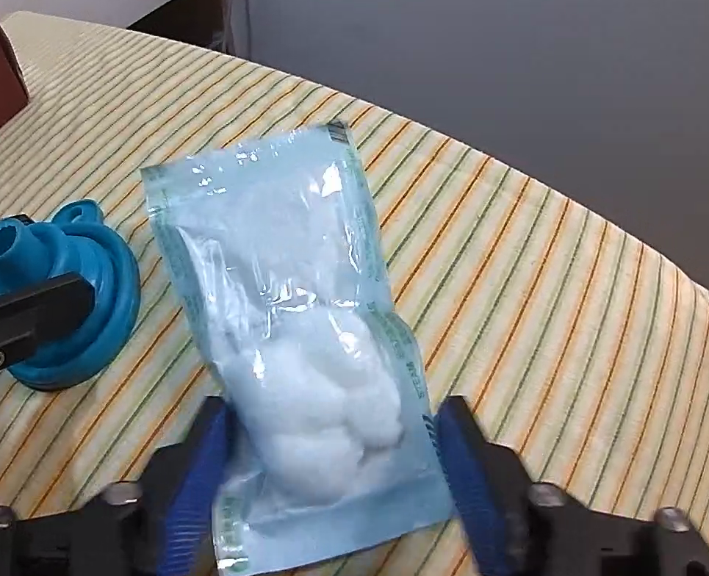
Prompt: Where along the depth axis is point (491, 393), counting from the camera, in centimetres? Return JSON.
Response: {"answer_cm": 13.0}

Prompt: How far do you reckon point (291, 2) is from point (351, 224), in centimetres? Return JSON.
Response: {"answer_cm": 58.0}

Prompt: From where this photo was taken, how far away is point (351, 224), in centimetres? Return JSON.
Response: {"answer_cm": 12.8}

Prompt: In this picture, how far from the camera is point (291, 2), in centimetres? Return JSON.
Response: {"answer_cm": 54.9}

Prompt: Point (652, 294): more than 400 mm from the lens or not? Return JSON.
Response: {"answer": false}

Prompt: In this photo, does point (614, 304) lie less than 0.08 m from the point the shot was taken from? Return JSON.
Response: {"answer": false}

